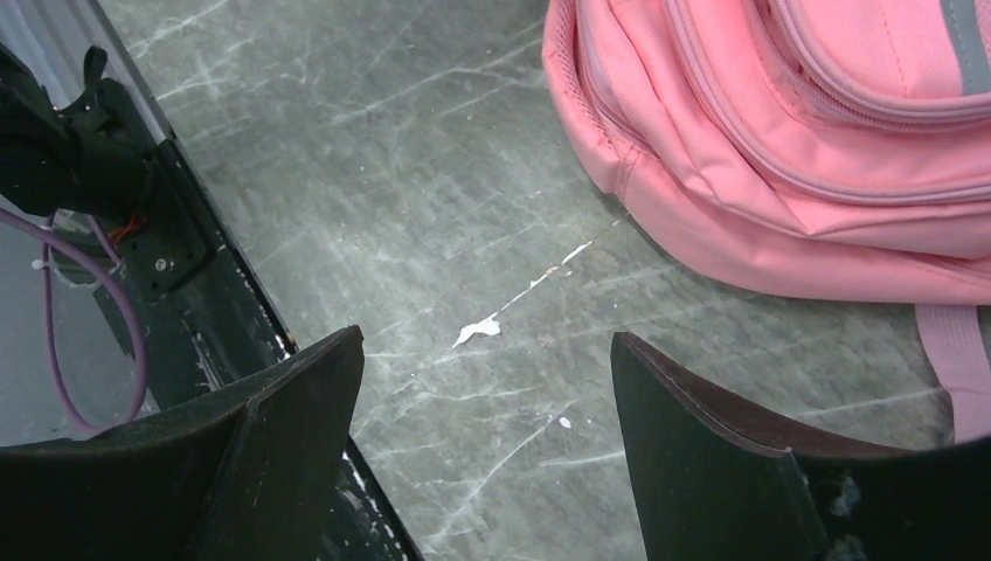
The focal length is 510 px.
> How far left or right should I steer the arm to line up with the bag seen at [775, 119]? In mm, please.
right: 126 millimeters
> From the fingertips, how far forward (along the gripper axis) is the bag seen at [775, 119]? In mm, please.
118 millimeters
